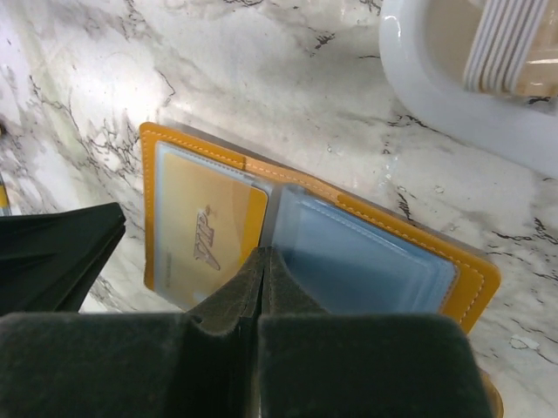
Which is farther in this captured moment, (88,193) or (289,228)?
(88,193)

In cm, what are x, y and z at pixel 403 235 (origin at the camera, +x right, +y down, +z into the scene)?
(4.2, 0.9, 11.8)

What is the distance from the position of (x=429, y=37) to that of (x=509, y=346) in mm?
104

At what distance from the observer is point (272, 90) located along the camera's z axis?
135 millimetres

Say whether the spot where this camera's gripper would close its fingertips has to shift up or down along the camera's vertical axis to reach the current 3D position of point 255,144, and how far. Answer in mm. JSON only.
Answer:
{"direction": "up", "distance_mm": 48}

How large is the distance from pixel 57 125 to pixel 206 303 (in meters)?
0.233

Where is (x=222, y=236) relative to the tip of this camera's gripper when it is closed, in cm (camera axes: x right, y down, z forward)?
(-2.2, -0.7, 1.5)

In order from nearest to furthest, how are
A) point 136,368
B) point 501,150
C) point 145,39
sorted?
1. point 136,368
2. point 501,150
3. point 145,39

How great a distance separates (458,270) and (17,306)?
161 millimetres

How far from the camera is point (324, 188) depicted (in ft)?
0.435

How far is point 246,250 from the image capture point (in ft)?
0.522

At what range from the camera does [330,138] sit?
0.418ft

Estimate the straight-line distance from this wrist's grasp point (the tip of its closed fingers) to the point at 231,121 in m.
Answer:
0.062

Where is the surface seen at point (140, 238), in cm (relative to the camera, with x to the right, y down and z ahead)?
(-9.4, 1.8, 22.8)

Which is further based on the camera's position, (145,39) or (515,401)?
(145,39)

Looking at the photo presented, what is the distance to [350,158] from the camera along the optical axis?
125 millimetres

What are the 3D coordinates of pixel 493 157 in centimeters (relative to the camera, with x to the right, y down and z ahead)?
(6.2, -1.6, 9.9)

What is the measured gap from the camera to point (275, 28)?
127 millimetres

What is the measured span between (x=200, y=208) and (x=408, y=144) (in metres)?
0.099

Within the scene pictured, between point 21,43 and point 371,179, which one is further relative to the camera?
point 21,43

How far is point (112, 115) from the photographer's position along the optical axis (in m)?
0.204

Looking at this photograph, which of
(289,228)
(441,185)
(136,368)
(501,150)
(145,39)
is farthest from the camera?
(145,39)

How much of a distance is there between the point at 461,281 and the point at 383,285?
0.026 meters

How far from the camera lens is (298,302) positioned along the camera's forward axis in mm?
85

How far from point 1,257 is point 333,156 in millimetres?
144

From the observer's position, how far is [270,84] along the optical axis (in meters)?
0.135

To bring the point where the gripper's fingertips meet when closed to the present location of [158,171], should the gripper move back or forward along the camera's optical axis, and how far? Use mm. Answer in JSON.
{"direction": "forward", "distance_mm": 21}
